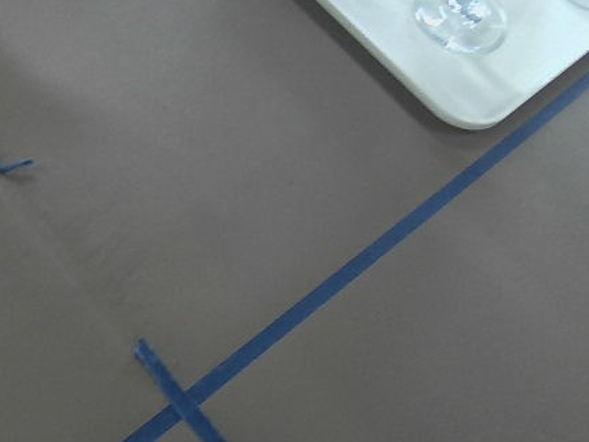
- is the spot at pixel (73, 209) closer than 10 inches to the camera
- No.
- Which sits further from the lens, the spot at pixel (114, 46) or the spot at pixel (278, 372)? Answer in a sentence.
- Between the spot at pixel (278, 372) and the spot at pixel (114, 46), the one lying at greater depth is the spot at pixel (114, 46).
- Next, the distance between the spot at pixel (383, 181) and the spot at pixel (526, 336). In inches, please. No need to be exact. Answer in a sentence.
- The actual distance between the spot at pixel (383, 181) and the spot at pixel (526, 336) is close to 5 inches.
